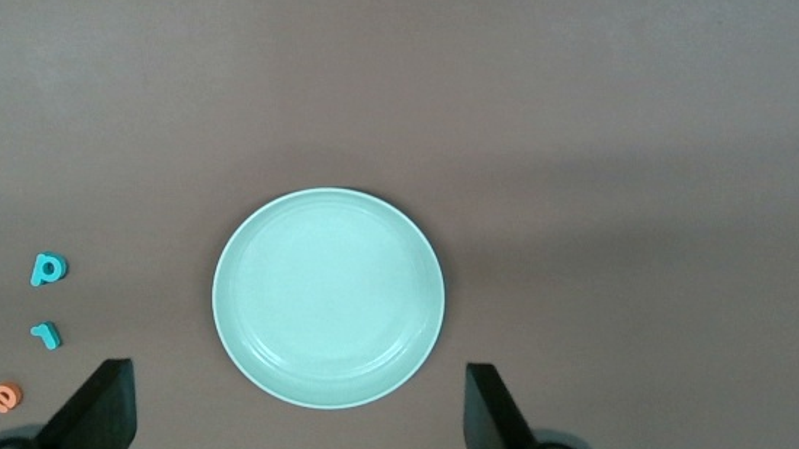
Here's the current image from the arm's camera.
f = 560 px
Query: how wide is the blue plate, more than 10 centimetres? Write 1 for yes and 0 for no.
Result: 1
